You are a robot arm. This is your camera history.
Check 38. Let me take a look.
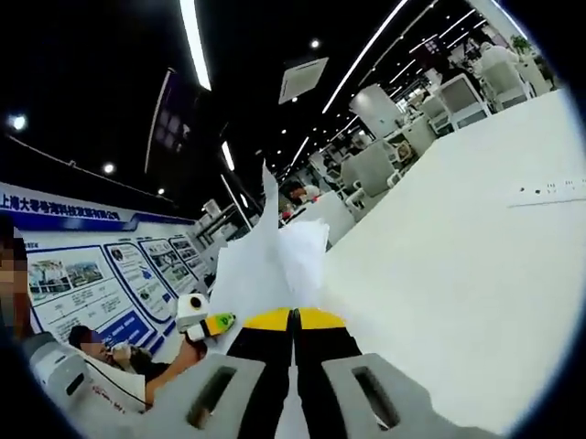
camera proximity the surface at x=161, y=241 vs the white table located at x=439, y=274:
the white table located at x=439, y=274
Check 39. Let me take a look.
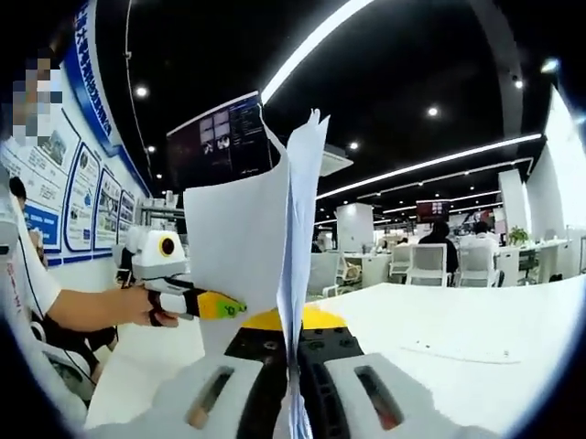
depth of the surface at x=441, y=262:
160 cm
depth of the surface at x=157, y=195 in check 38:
336 cm
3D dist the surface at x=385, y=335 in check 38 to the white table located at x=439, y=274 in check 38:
10 cm
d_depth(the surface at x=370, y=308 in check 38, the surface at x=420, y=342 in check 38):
10 cm
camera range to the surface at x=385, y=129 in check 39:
290 cm
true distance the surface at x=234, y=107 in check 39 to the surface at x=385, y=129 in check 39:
316 cm
